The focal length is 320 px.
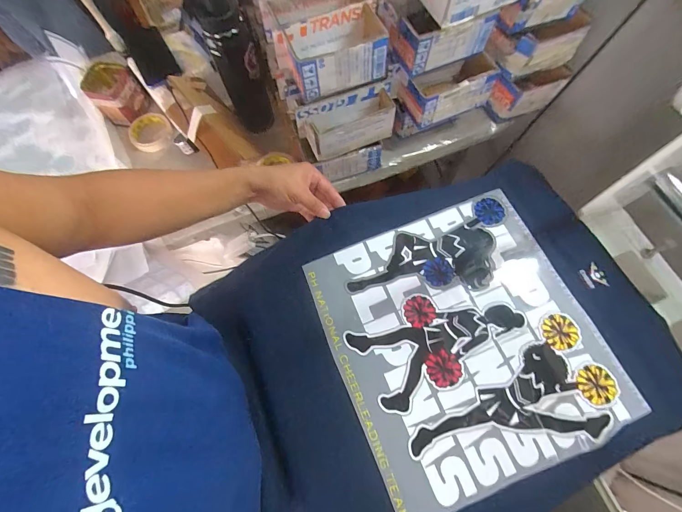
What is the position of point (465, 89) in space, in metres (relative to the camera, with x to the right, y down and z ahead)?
(0.228, -0.305, 0.585)

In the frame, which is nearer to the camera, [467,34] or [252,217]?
[467,34]

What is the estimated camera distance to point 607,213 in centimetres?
62.6

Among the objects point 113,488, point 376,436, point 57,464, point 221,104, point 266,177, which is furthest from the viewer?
point 221,104

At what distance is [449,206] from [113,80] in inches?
32.00

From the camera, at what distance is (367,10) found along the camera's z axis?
54.1 centimetres

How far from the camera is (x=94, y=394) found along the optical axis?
7.43 inches

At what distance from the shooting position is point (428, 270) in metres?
0.47

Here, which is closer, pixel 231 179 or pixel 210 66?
pixel 231 179

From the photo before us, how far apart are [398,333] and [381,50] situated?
43.9 centimetres

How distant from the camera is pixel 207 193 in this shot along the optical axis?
1.403 feet

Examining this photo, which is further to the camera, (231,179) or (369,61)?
(369,61)

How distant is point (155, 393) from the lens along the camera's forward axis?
0.23 m

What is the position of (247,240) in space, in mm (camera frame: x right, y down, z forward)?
(-218, -35, 743)

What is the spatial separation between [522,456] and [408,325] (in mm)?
201

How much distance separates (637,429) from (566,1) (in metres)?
0.69

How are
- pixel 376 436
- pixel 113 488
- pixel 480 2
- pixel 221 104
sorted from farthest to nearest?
pixel 221 104
pixel 480 2
pixel 376 436
pixel 113 488

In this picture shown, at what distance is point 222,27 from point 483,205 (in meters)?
0.51

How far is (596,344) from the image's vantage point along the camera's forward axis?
0.43 meters

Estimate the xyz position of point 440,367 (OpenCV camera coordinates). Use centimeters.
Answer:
(13.2, 14.8, 42.4)

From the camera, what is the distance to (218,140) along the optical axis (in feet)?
2.10

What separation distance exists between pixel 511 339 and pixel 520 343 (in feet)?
0.04

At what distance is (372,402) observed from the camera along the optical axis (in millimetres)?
411
